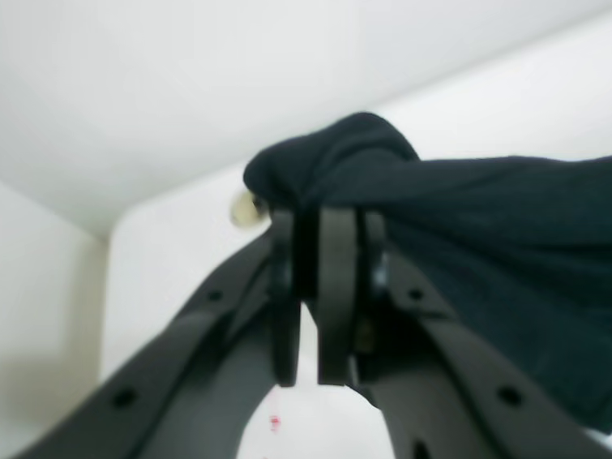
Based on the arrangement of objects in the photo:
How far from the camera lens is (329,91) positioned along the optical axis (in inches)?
23.24

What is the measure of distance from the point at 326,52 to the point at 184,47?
6.60 inches

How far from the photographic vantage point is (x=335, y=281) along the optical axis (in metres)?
0.095

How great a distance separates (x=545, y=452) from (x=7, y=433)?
76.9 cm

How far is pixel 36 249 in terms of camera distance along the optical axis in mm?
742

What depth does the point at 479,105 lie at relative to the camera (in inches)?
19.52

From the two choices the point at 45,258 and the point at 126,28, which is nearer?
the point at 126,28

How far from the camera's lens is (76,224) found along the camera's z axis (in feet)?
2.688

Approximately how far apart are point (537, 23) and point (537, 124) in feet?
0.474

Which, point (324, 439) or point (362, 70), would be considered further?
point (362, 70)

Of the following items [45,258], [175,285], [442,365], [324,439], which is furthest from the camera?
[45,258]

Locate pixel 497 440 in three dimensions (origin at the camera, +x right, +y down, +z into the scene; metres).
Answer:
(0.024, 0.026, 0.053)

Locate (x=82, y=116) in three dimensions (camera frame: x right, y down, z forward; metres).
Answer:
(-0.300, -0.151, 0.612)

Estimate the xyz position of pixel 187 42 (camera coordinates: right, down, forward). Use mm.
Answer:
(-136, -216, 528)

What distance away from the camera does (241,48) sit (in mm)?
538

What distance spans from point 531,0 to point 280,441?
541 mm

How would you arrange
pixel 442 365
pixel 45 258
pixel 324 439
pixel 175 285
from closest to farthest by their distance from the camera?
pixel 442 365, pixel 324 439, pixel 175 285, pixel 45 258

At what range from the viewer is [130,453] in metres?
0.053

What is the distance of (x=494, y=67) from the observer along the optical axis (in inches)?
20.15

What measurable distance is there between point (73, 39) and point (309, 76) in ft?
0.895

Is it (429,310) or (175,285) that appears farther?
(175,285)

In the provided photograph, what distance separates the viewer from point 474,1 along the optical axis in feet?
1.627
